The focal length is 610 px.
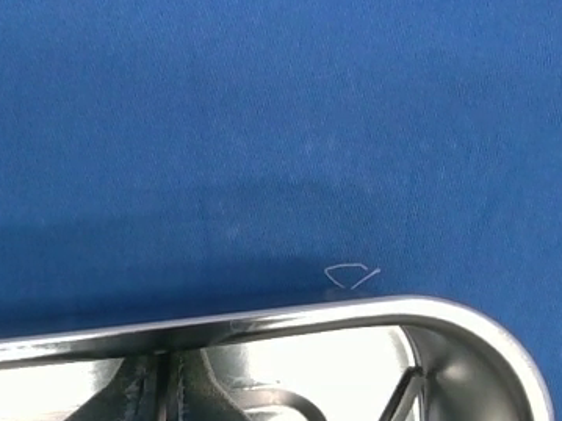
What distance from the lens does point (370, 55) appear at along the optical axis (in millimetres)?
149

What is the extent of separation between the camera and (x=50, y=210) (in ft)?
0.46

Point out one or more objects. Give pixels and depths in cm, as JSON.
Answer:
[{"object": "soft blue cloth", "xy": [165, 47], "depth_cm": 14.1}, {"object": "steel tray", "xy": [487, 337], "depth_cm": 11.3}]

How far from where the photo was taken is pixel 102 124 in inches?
5.52

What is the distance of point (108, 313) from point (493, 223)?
0.320 ft

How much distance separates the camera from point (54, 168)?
0.457 feet

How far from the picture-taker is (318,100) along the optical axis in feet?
0.49

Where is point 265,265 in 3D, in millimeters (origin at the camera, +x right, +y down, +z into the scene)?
(-4, 13, 149)

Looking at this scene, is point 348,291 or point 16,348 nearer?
point 16,348

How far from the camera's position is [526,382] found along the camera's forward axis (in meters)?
0.11

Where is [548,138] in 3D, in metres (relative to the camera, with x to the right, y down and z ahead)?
(0.065, -0.017, 0.158)

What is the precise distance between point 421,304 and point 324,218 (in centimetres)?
4.3

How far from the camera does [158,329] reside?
0.11 metres

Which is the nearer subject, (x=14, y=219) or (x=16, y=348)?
(x=16, y=348)

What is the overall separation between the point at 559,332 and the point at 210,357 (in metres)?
0.09

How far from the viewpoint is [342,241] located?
15.2 centimetres

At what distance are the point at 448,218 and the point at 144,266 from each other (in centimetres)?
7.5

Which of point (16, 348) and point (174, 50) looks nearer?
point (16, 348)
